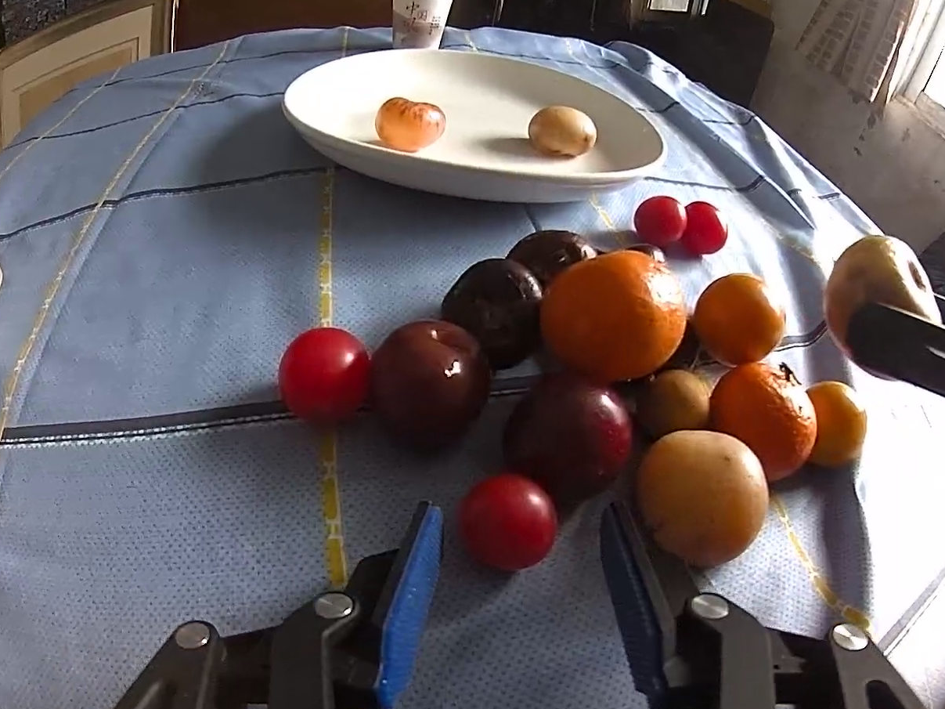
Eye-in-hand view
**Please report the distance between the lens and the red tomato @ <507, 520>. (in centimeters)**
It's about 12.2 cm away.

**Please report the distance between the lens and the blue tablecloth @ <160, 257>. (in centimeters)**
It's about 17.9 cm away.

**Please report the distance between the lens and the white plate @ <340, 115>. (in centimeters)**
It's about 26.8 cm away.

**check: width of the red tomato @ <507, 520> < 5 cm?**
yes

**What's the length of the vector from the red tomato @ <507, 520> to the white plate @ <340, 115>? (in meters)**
Looks like 0.290 m.

